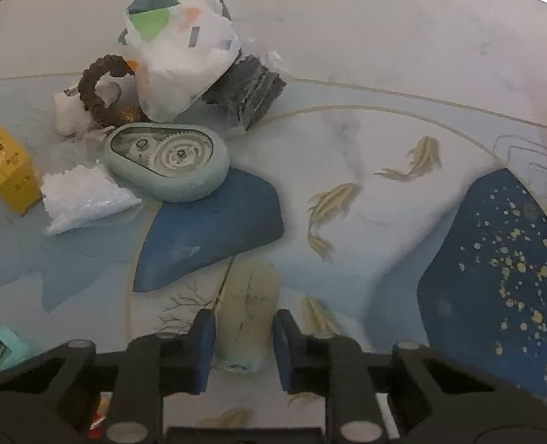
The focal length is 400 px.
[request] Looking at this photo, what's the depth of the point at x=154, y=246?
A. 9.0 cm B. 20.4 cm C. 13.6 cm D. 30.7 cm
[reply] B
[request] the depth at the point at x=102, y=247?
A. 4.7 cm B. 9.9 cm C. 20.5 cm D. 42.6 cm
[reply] C
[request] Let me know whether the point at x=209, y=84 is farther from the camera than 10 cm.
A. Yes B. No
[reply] A
